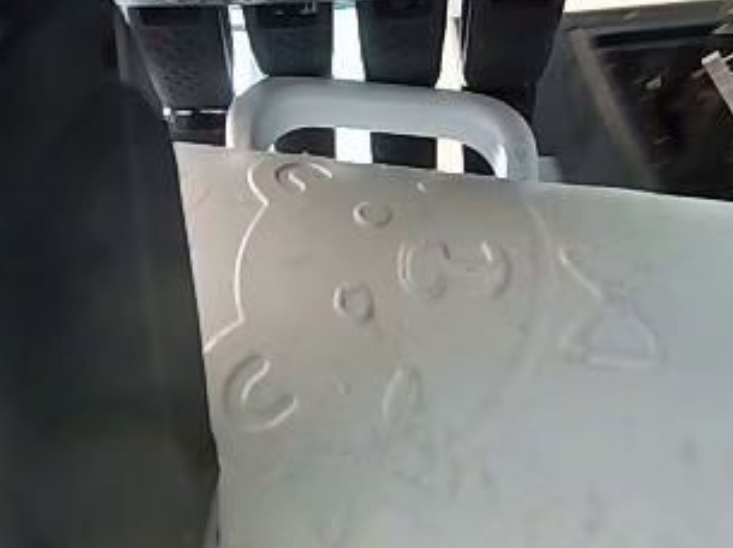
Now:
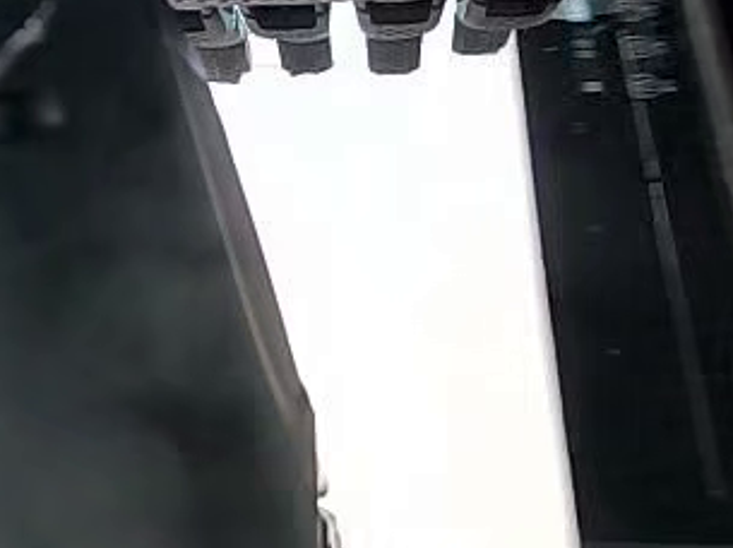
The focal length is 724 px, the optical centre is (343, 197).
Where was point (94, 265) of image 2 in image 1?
on the gripper
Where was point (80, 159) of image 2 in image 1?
on the gripper
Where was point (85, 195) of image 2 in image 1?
on the gripper
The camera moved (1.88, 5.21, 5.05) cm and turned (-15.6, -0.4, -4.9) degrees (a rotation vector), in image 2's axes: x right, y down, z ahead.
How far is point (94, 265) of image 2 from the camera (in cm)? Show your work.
Same point in image 1: it moves with the camera, so can't triangulate
Estimated depth ~ 5.5 cm
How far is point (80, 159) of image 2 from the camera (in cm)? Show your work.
Same point in image 1: it moves with the camera, so can't triangulate
Estimated depth ~ 5.3 cm
